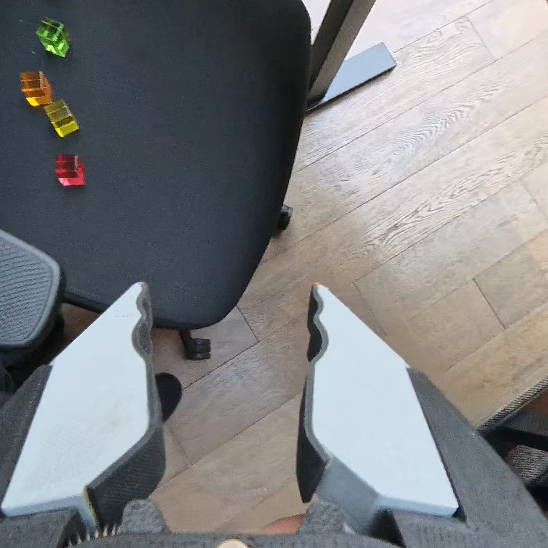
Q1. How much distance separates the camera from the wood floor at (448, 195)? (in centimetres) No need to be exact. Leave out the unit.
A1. 110

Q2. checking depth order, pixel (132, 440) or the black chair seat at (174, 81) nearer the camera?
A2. pixel (132, 440)

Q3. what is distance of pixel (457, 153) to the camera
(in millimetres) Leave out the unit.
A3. 1137

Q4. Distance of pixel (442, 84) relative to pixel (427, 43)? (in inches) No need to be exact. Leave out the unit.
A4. 5

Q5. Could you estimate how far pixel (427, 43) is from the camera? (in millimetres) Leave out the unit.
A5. 1194

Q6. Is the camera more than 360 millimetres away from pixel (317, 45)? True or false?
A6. True

